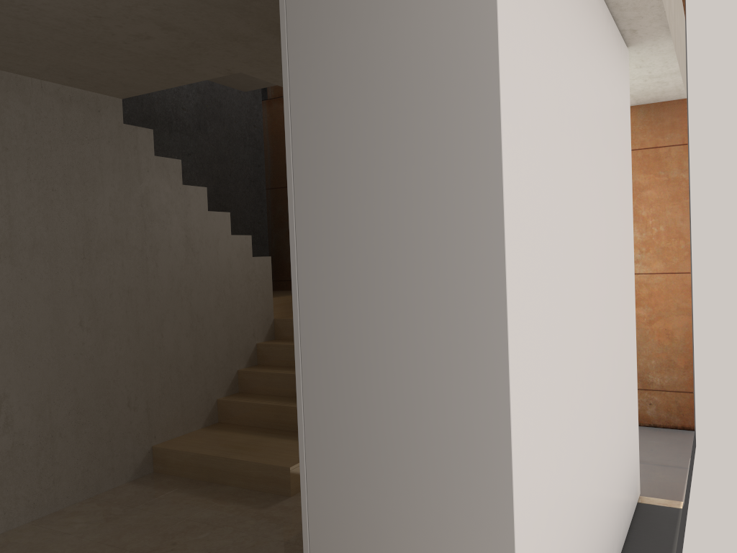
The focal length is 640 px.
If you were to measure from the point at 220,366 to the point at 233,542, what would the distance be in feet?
6.25

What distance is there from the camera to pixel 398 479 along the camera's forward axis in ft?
5.29

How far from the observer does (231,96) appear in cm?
631

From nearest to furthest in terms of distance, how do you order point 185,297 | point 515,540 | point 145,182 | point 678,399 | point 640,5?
point 515,540, point 640,5, point 145,182, point 185,297, point 678,399

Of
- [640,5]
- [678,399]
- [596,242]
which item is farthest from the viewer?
[678,399]

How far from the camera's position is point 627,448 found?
316 cm

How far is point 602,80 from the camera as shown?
8.83ft

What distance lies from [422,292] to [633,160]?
13.3 ft

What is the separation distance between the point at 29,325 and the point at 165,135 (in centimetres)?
247

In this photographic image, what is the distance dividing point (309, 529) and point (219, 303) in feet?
11.1

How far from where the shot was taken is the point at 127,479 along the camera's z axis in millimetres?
4155

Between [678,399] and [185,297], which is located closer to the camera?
[185,297]

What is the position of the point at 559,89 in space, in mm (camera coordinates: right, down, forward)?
(590, -577, 1971)

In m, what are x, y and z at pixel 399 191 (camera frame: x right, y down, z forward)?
(0.08, -0.21, 1.57)

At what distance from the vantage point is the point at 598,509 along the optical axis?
2425 mm

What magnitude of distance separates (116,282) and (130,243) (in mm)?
284

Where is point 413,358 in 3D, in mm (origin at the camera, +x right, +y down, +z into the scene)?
(111, 203, 1576)

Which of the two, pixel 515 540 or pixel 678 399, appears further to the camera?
pixel 678 399

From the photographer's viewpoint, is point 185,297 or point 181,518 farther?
point 185,297

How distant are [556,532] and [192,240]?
11.7 ft

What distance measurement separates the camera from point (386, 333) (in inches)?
63.3

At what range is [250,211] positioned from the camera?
652 centimetres

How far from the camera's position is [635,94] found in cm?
462
